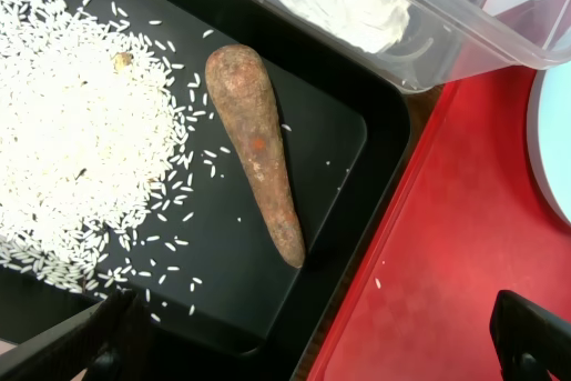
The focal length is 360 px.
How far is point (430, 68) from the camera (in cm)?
19.8
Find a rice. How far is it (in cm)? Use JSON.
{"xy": [53, 137], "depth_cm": 18.6}
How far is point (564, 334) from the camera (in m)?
0.07
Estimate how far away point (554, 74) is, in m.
0.25
